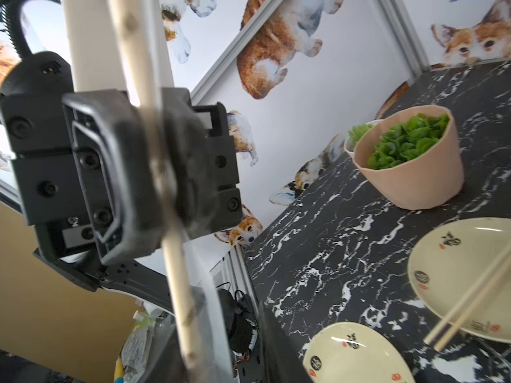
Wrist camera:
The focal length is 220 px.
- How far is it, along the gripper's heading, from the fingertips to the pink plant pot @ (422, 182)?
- About 24 cm
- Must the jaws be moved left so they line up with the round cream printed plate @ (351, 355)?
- No
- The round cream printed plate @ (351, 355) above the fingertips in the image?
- No
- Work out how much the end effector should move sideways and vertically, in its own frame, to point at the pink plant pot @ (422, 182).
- Right: 29 cm; down: 4 cm
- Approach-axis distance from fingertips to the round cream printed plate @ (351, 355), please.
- About 13 cm
